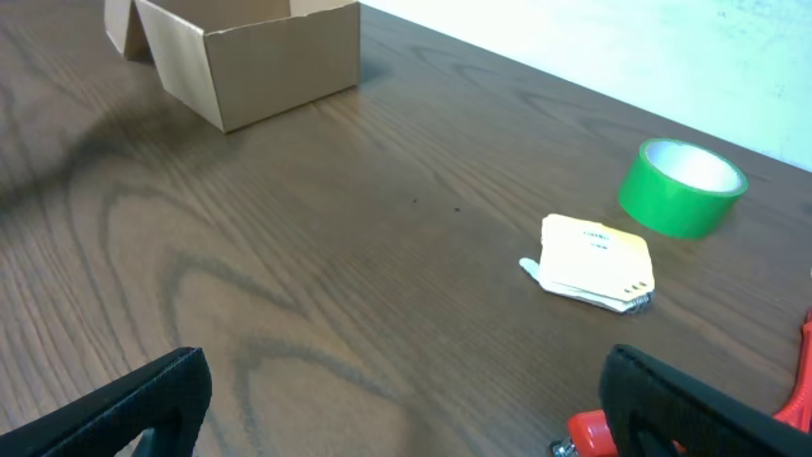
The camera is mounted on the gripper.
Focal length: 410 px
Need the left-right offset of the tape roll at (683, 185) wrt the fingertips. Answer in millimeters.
Right: 229 mm.

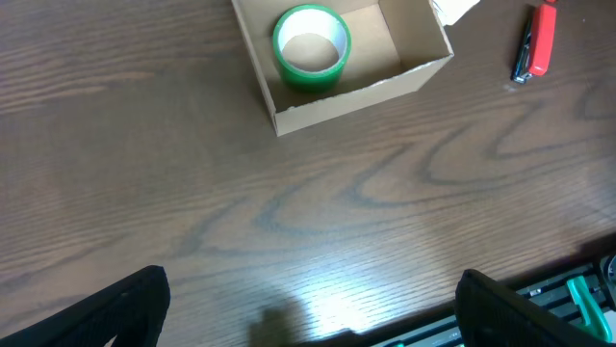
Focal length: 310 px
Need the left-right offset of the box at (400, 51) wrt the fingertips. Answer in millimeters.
Right: 117 mm.

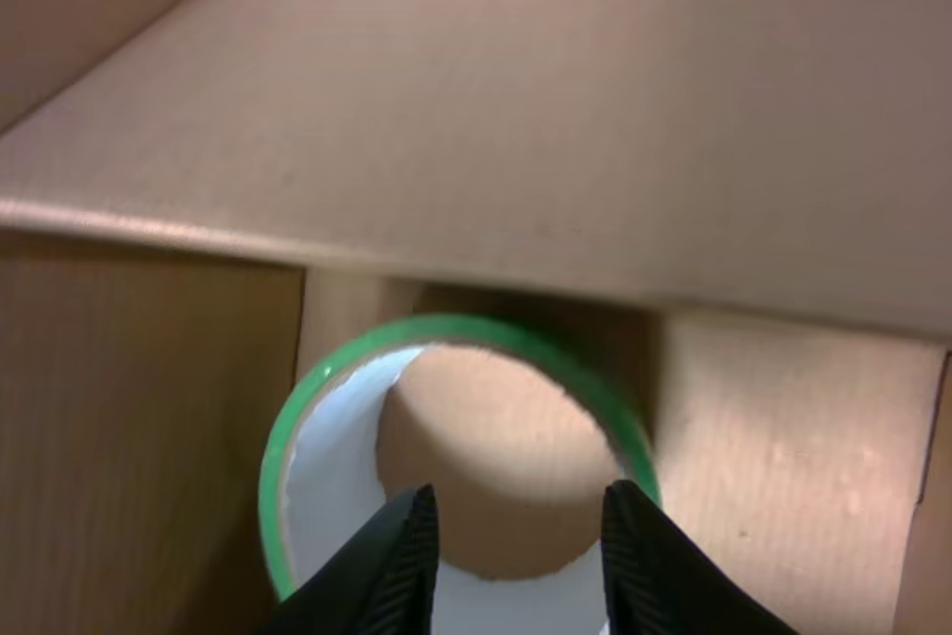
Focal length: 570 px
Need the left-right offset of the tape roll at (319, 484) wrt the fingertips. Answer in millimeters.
Left: 51 mm.

